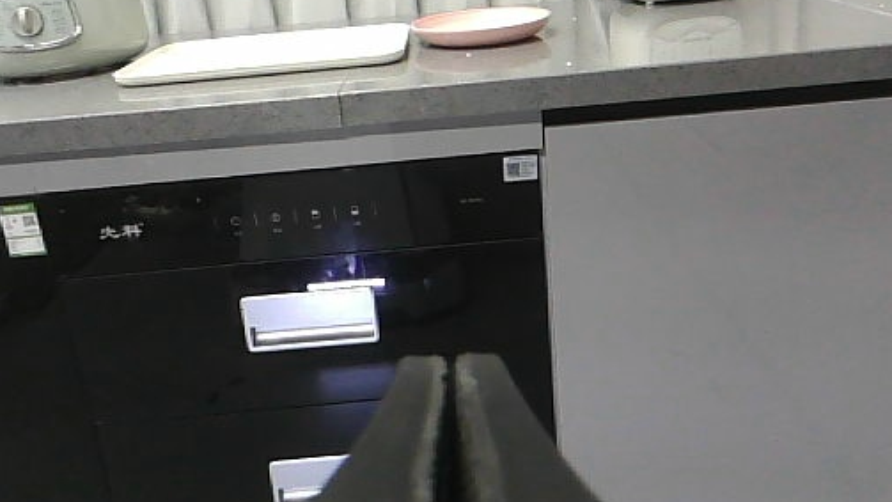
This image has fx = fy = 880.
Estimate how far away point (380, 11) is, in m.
1.608
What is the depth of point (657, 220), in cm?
105.4
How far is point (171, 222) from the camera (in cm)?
105.4
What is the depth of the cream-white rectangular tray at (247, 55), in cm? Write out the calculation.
Actual size ~ 38.3 cm
Opposite edges: (125, 66), (406, 41)
Size in pixels = sqrt((406 - 125)**2 + (66 - 41)**2) = 282 px
Depth = focal length * actual size / size in pixels = 880 * 38.3 / 282 = 119.5 cm
